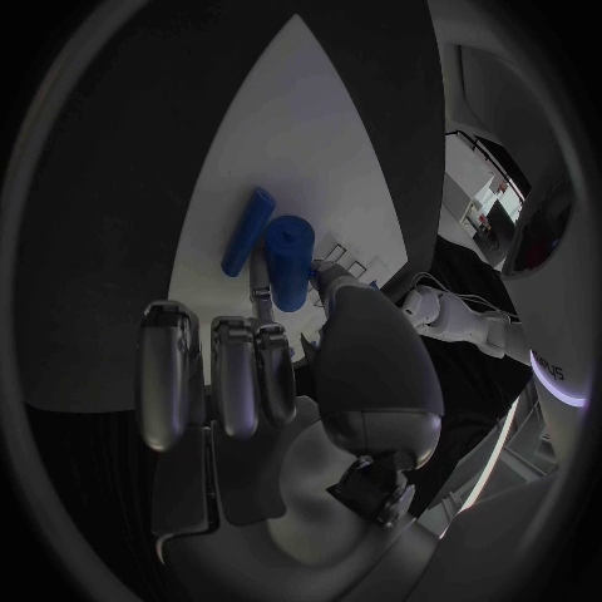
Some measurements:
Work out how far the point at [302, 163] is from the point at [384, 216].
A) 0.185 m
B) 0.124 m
B)
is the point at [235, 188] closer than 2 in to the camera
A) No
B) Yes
A)
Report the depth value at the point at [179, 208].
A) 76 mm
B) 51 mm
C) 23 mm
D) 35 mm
A)
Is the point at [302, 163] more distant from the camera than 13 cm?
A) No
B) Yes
A)
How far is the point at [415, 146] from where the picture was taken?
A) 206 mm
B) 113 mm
B)
